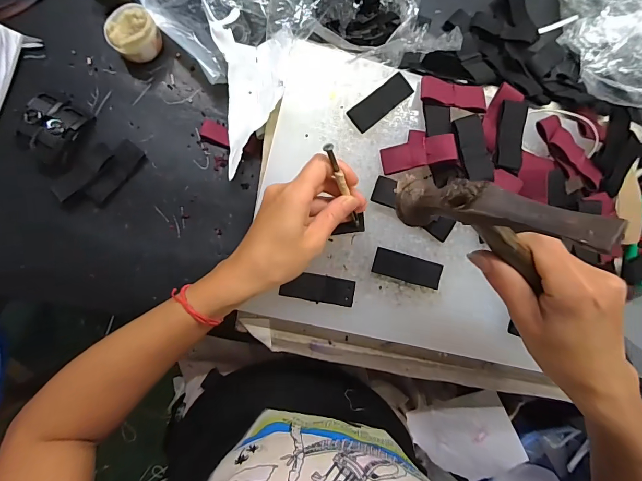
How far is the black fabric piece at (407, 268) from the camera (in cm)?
35.4
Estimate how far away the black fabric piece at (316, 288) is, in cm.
34.2
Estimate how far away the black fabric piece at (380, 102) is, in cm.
35.0
